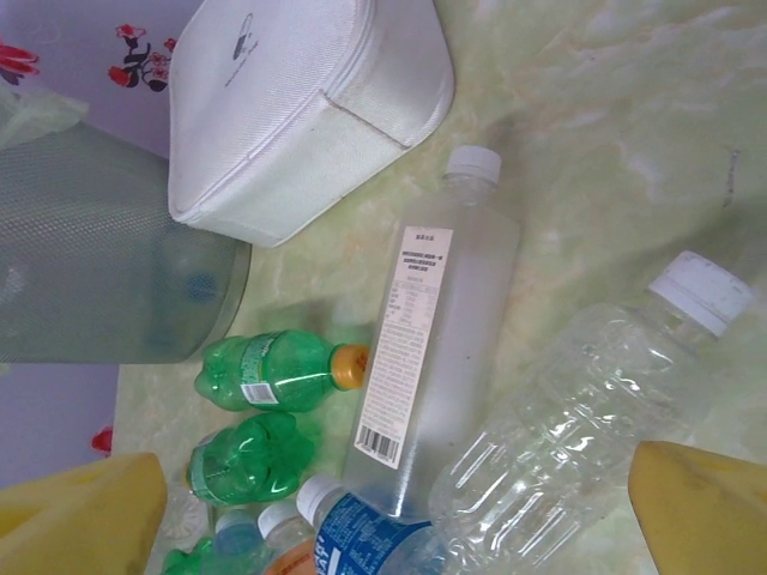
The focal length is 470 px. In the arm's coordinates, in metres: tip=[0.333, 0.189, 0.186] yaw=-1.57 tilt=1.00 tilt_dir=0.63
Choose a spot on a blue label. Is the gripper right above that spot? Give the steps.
Blue label: at (357, 539)
Spot straight below the gripper: (609, 449)
Gap right in the picture ≈ -0.130 m
Gap up in the picture ≈ -0.044 m
Picture right, in the arm's axes = (cos(yaw), sin(yaw)) = (cos(-1.57), sin(-1.57)) = (0.001, -1.000)
Picture up, in the arm's axes = (-sin(yaw), cos(yaw)) = (1.000, 0.001)
Move = gap right * picture right + gap up * picture up = -0.130 * (0.001, -1.000) + (-0.044) * (1.000, 0.001) = (-0.044, 0.130) m
Goal = tip + move = (0.333, 0.189) + (-0.044, 0.130) = (0.289, 0.319) m
Length of the move = sqrt((-0.044)^2 + 0.130^2) = 0.137 m
Lined up (within 0.02 m)? 0.137 >= 0.02, so no
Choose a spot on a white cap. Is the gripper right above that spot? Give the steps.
White cap: at (693, 284)
Spot straight below the gripper: (609, 449)
Gap right in the picture ≈ 0.038 m
Gap up in the picture ≈ 0.058 m
Picture right, in the arm's axes = (cos(yaw), sin(yaw)) = (cos(-1.57), sin(-1.57)) = (0.001, -1.000)
Picture up, in the arm's axes = (-sin(yaw), cos(yaw)) = (1.000, 0.001)
Move = gap right * picture right + gap up * picture up = 0.038 * (0.001, -1.000) + 0.058 * (1.000, 0.001) = (0.058, -0.038) m
Goal = tip + move = (0.333, 0.189) + (0.058, -0.038) = (0.391, 0.151) m
Length of the move = sqrt(0.058^2 + (-0.038)^2) = 0.069 m
Lined up (within 0.02 m)? 0.069 >= 0.02, so no
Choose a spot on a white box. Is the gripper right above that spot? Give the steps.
White box: at (300, 96)
Spot straight below the gripper: (609, 449)
Gap right in the picture ≈ -0.140 m
Gap up in the picture ≈ 0.217 m
Picture right, in the arm's axes = (cos(yaw), sin(yaw)) = (cos(-1.57), sin(-1.57)) = (0.001, -1.000)
Picture up, in the arm's axes = (-sin(yaw), cos(yaw)) = (1.000, 0.001)
Move = gap right * picture right + gap up * picture up = -0.140 * (0.001, -1.000) + 0.217 * (1.000, 0.001) = (0.217, 0.140) m
Goal = tip + move = (0.333, 0.189) + (0.217, 0.140) = (0.550, 0.329) m
Length of the move = sqrt(0.217^2 + 0.140^2) = 0.258 m
Lined up (within 0.02 m)? 0.258 >= 0.02, so no
